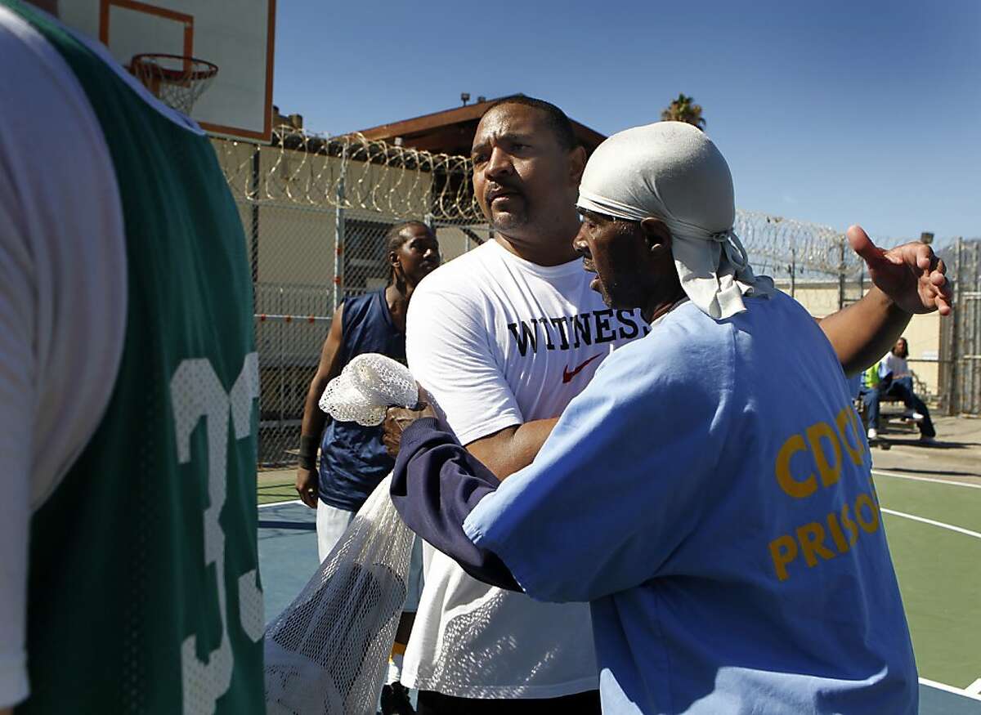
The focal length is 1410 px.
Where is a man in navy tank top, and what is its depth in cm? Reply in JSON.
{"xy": [355, 440], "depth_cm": 417.1}
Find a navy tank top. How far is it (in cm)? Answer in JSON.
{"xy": [351, 440], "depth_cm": 417.6}
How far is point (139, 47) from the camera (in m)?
3.014
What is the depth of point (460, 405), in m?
2.802
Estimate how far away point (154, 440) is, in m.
1.955
